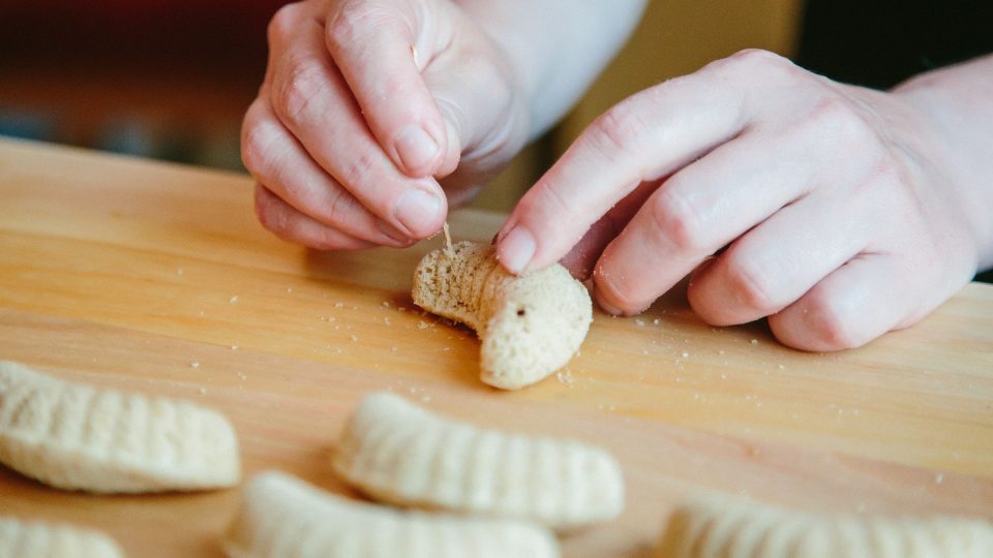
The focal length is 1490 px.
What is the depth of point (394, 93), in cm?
39.5
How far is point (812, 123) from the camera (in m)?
0.395
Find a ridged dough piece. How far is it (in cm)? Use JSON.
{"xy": [476, 467], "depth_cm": 30.7}
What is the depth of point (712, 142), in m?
0.391
